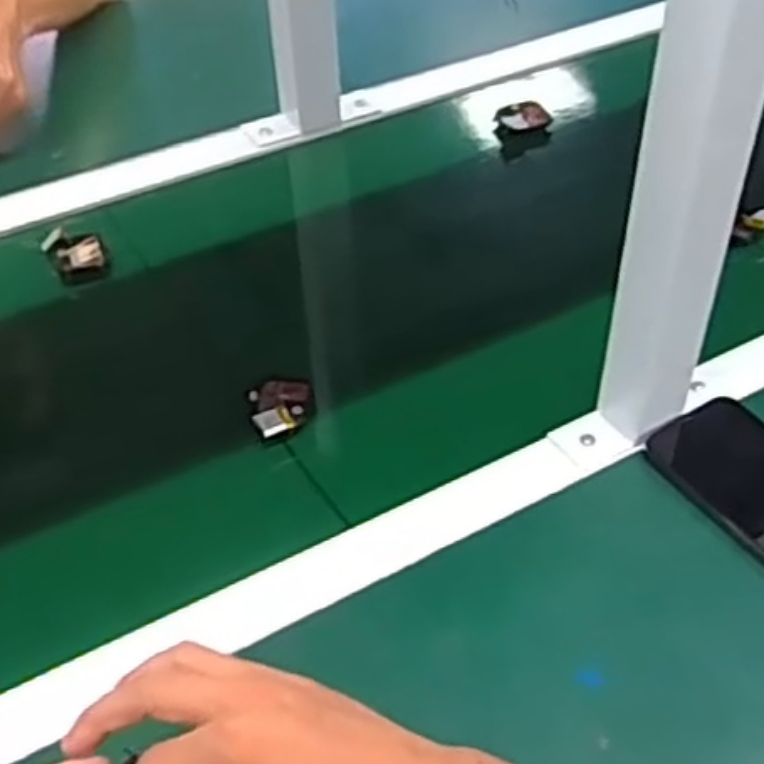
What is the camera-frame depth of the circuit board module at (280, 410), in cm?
67.1
